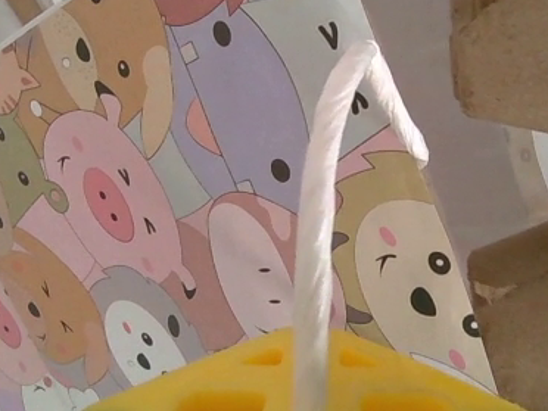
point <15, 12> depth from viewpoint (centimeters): 35.1
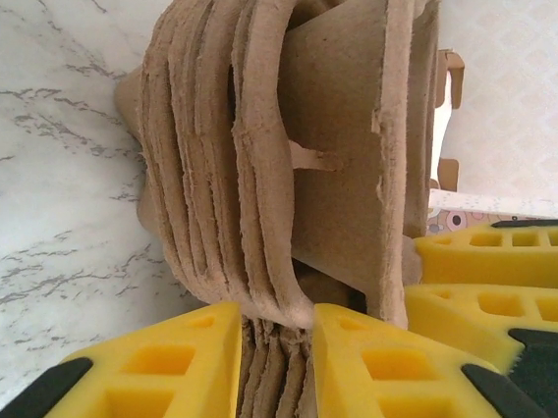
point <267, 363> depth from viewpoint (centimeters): 12.4
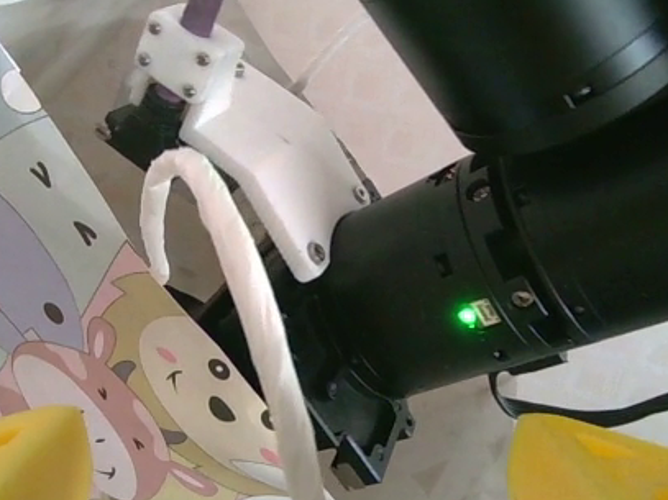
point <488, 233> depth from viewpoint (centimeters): 15.0
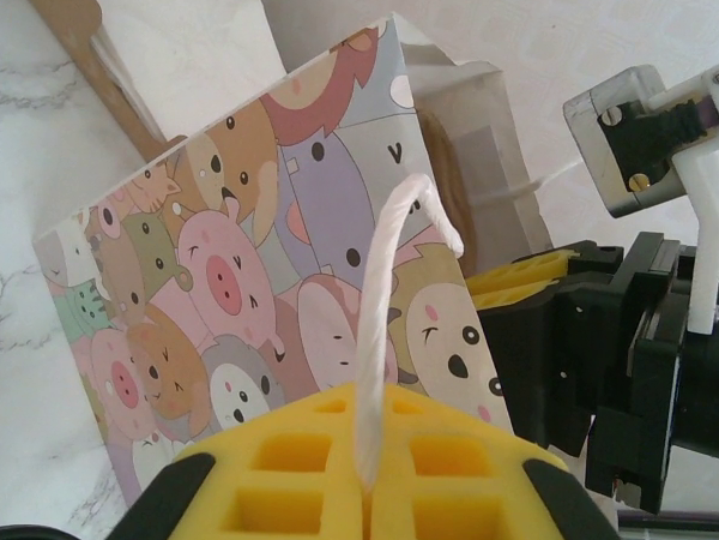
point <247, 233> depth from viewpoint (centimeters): 16.9
